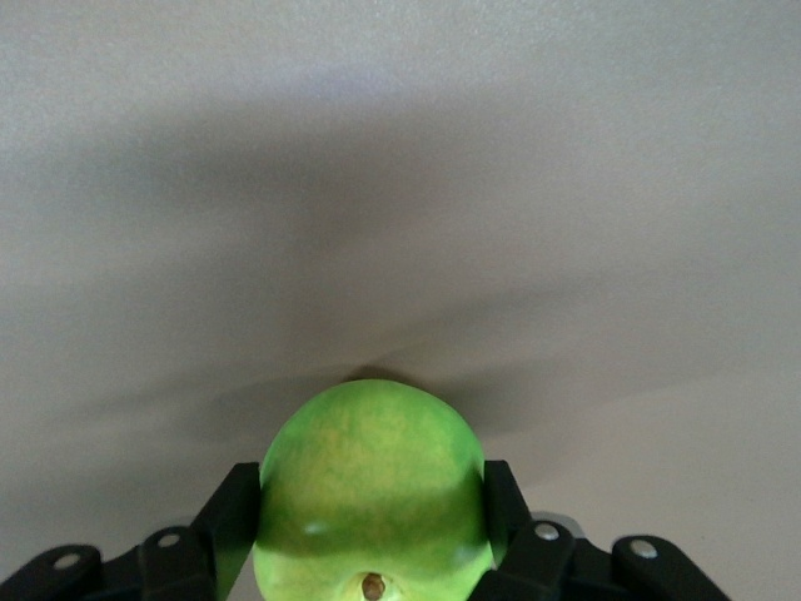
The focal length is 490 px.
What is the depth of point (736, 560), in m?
0.244
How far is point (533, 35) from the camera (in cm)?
13.7
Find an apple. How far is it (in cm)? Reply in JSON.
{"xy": [371, 516], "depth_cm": 13.1}
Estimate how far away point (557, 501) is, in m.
0.220
